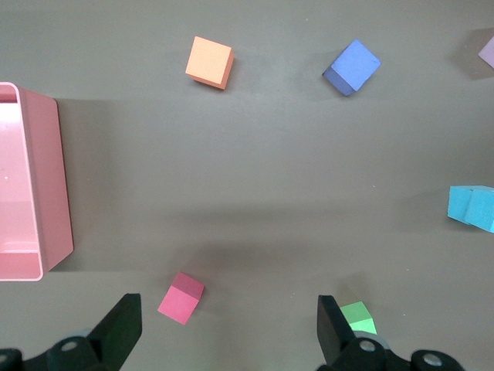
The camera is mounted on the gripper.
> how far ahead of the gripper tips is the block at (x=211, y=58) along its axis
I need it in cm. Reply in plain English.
The remaining forward travel before the fingers are even with the block at (x=211, y=58) is 33.5 cm.
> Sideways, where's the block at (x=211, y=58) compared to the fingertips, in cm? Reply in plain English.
To line the gripper up with the block at (x=211, y=58), it needs to move 5.0 cm left.
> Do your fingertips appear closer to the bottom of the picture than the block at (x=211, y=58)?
Yes.
